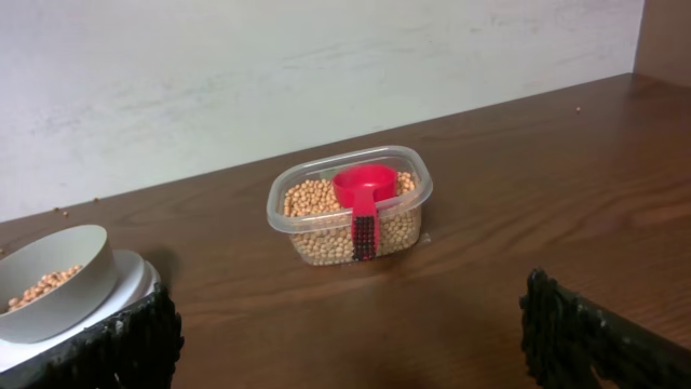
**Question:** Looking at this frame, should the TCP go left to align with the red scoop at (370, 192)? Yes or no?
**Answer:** No

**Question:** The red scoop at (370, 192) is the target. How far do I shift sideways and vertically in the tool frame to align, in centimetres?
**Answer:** Move 2.4 centimetres to the right and 5.8 centimetres down.

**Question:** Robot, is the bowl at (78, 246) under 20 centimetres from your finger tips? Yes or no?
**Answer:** No

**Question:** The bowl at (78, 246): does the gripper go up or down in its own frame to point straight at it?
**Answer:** In the gripper's own frame, the vertical direction toward the bowl at (78, 246) is down.

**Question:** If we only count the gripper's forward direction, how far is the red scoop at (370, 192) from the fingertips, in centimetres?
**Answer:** Around 21.1 centimetres to go.

